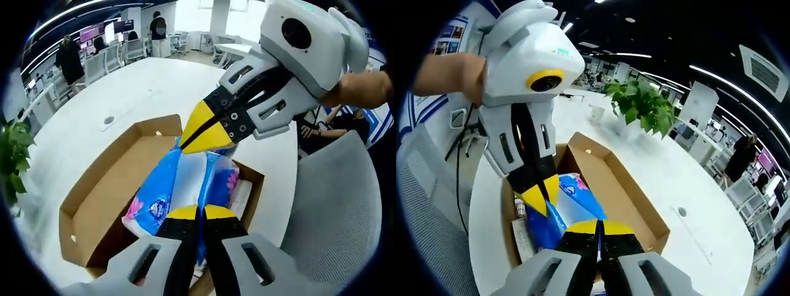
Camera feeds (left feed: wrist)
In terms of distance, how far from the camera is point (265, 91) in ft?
0.35

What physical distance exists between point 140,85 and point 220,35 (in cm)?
462.7

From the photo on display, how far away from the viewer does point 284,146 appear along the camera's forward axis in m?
0.35

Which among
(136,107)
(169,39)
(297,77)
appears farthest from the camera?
(169,39)

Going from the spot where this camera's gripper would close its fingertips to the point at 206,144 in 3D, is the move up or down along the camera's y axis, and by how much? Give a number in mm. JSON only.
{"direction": "up", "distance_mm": 52}

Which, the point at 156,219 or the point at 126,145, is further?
the point at 126,145

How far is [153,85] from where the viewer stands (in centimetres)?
50.9

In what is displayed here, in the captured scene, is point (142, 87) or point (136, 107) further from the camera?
point (142, 87)

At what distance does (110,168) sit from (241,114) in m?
0.29

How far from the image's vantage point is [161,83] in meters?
0.53

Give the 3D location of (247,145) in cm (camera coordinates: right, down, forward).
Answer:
(12.6, -0.4, 33.9)

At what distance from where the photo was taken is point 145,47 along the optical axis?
7.400 ft

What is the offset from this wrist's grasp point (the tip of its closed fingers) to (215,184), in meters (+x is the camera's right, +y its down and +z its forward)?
(0.016, -0.012, 0.003)

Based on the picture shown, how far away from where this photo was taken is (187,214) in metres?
0.09

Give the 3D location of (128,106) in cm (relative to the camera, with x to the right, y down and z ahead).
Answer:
(-26.7, -14.4, 40.6)

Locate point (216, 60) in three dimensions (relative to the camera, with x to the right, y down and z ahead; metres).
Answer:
(0.281, -1.568, 1.982)

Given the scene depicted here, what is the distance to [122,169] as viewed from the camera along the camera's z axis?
21.8 centimetres

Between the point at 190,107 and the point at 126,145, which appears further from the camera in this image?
the point at 190,107

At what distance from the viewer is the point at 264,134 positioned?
92mm

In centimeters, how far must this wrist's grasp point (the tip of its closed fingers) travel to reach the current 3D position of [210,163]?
3.6

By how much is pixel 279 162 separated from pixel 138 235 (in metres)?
0.35

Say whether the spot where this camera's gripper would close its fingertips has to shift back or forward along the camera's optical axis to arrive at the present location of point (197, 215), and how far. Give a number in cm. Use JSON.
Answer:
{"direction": "back", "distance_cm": 3.3}

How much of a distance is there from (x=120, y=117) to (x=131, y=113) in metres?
0.04

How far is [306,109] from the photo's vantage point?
0.08 meters

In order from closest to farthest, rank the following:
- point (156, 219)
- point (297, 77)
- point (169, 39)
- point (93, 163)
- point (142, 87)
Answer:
1. point (297, 77)
2. point (156, 219)
3. point (93, 163)
4. point (142, 87)
5. point (169, 39)

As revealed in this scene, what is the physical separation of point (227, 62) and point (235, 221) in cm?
247.1

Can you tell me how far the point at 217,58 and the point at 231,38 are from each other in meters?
2.40
